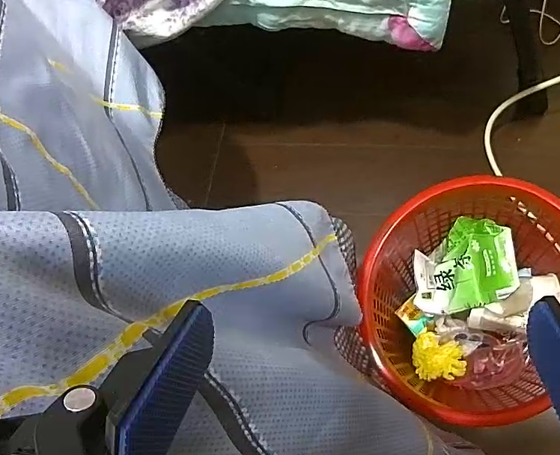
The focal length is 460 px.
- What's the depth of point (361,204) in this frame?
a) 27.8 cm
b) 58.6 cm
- b
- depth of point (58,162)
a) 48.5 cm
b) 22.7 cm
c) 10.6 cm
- b
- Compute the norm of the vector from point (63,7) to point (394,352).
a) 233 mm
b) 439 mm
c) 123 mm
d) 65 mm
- b
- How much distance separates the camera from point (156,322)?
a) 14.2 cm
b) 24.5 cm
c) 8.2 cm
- a
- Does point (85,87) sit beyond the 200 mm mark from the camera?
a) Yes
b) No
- a
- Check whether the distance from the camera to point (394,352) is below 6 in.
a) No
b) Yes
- a
